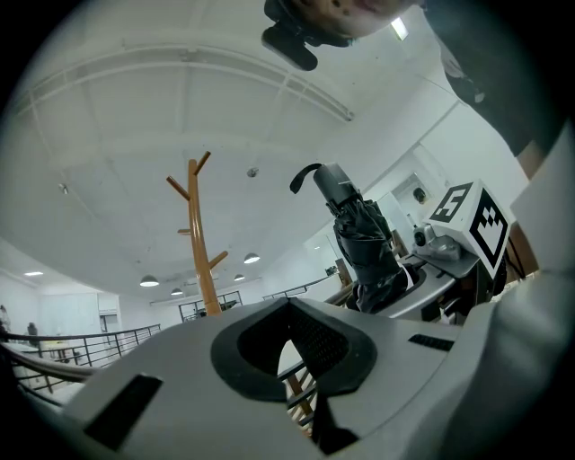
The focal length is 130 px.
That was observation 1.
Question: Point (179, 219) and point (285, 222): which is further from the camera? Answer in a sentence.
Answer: Of point (179, 219) and point (285, 222), the one sitting further away is point (285, 222).

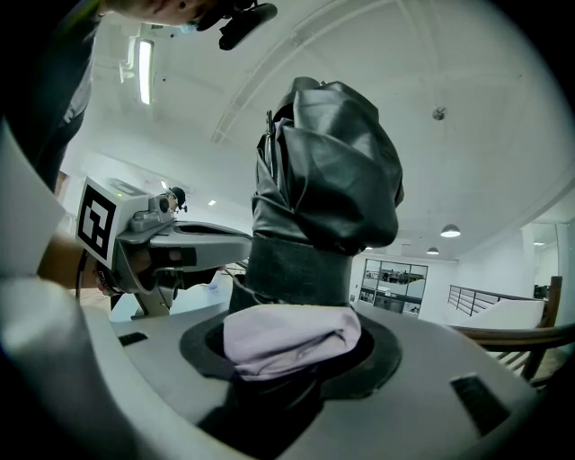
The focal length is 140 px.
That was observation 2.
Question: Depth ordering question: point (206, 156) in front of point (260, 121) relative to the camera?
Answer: no

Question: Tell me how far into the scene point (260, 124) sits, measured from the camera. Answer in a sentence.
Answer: From the look of it, point (260, 124) is 2.3 m from the camera.

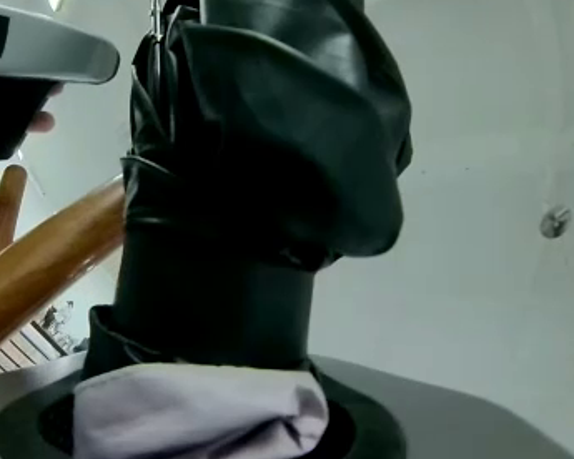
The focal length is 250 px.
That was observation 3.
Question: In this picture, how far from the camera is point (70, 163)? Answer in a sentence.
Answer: The estimated depth of point (70, 163) from the camera is 2.5 m.

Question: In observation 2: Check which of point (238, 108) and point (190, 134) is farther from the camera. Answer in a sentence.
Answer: Measured from the camera, the farther of point (238, 108) and point (190, 134) is point (190, 134).

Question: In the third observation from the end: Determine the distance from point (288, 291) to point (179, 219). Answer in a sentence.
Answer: In the real scene, point (288, 291) and point (179, 219) are separated by 4.2 m, point to point.

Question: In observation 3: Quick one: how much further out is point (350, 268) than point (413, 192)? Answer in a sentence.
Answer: Seen from the camera, point (350, 268) lies further off than point (413, 192) by about 0.8 m.

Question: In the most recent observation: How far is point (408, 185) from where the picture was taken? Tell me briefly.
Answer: Point (408, 185) appears at a camera distance of 2.0 m.

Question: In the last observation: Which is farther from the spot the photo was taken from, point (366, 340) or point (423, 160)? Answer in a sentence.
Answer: Between point (423, 160) and point (366, 340), the one that lies farther from the camera is point (366, 340).

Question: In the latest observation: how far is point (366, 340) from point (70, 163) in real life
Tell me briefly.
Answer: Between point (70, 163) and point (366, 340), the distance is 4.8 m.

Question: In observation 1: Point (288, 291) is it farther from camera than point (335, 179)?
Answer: yes

